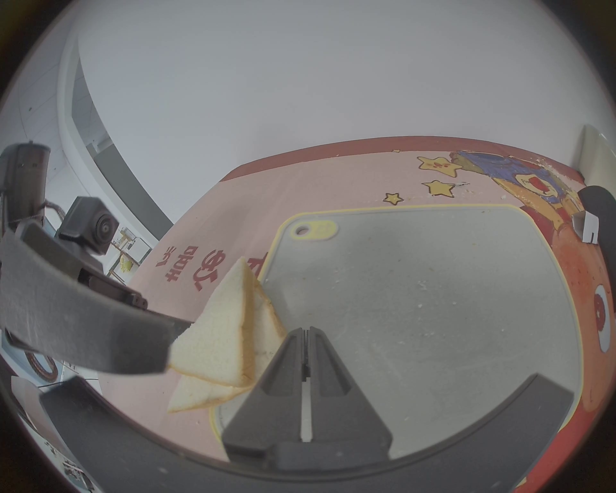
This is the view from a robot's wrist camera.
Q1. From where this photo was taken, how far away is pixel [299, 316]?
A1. The camera is 10.4cm from pixel [299, 316].

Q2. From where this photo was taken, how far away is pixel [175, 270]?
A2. The camera is 19.1cm from pixel [175, 270].

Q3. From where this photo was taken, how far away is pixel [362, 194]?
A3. The camera is 17.9cm from pixel [362, 194].

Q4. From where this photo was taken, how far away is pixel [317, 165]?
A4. The camera is 27.5cm from pixel [317, 165].

